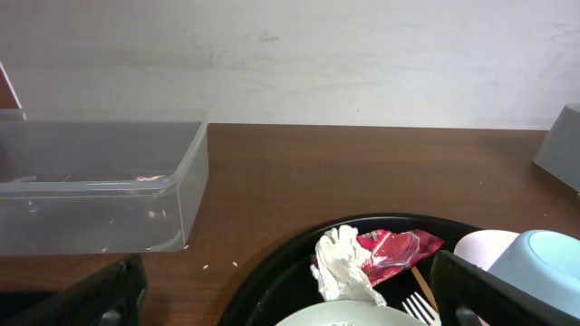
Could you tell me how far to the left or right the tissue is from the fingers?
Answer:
49 millimeters to the right.
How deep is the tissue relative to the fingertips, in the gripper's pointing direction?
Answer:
136 millimeters.
